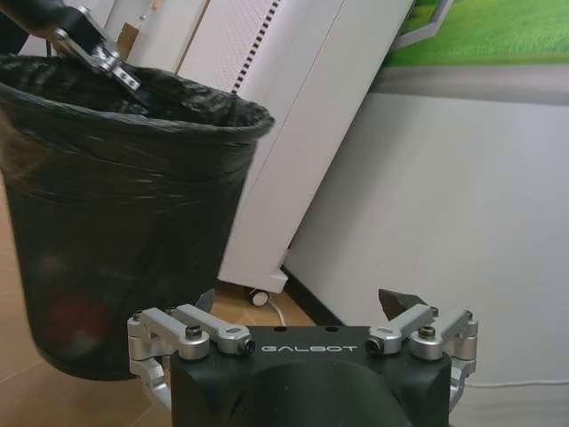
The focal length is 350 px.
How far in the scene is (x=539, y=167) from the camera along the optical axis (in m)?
0.657

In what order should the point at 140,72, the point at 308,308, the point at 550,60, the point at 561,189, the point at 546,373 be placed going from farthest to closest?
the point at 308,308 > the point at 550,60 > the point at 561,189 > the point at 546,373 > the point at 140,72

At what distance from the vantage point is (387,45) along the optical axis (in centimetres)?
79.0

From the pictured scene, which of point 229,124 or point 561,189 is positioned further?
point 561,189

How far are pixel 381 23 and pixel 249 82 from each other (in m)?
0.340

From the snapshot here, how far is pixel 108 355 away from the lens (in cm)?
31.7

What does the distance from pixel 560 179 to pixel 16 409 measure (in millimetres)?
868

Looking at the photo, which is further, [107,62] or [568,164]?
[568,164]

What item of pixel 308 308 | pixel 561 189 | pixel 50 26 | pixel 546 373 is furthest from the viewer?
pixel 308 308

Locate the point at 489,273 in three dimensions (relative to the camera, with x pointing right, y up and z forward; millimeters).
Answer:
(405, -108, 668)

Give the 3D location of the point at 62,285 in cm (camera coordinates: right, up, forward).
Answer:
(-17.8, -5.6, 28.4)

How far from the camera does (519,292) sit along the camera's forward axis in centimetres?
61.8

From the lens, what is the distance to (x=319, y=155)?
805 mm

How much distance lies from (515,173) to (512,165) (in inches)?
0.77

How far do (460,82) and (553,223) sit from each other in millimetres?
423

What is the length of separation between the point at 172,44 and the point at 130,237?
3.940ft

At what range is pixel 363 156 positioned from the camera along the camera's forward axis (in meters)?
1.036

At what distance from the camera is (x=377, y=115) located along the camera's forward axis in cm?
104.1

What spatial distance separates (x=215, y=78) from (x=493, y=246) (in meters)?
0.682

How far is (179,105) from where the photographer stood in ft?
1.328

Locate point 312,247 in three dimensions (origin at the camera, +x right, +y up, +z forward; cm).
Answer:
(10.1, -9.5, 108.5)

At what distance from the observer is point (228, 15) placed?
865 mm

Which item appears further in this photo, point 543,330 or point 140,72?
point 543,330
